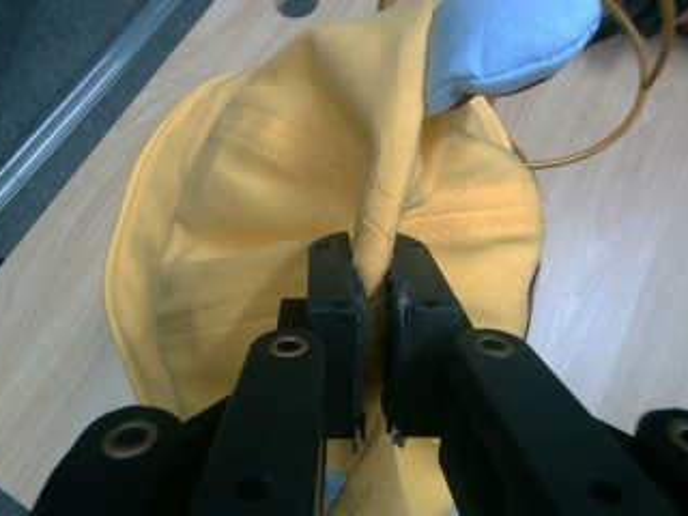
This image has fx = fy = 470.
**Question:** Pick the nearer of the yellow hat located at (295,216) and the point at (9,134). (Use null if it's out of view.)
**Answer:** Of the yellow hat located at (295,216) and the point at (9,134), the lower depth value goes to the yellow hat located at (295,216).

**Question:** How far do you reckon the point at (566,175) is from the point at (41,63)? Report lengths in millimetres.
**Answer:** Taking depth into account, the point at (566,175) and the point at (41,63) are 1395 mm apart.

